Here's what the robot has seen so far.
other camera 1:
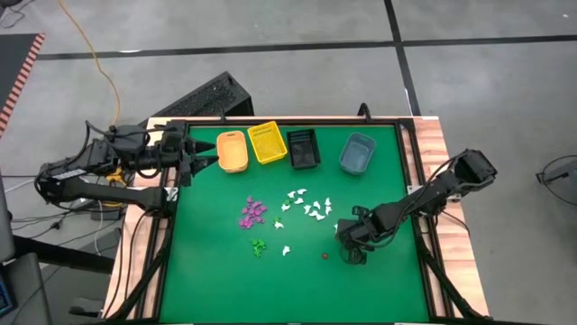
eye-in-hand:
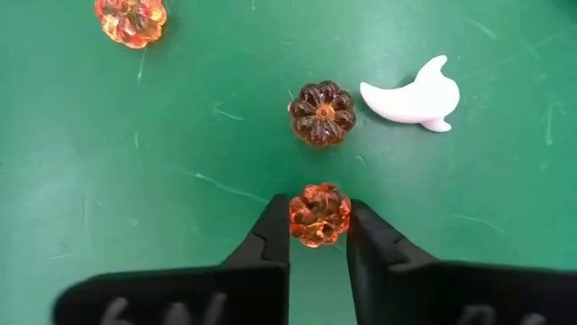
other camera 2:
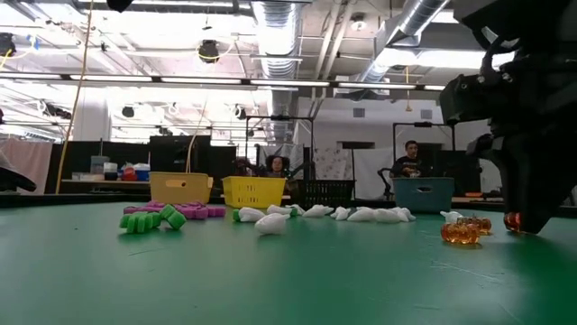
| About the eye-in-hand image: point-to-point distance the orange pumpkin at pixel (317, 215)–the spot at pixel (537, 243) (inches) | 3.8 |
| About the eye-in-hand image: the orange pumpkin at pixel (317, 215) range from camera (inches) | 3.8 |
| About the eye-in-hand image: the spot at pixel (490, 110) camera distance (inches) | 4.4 |
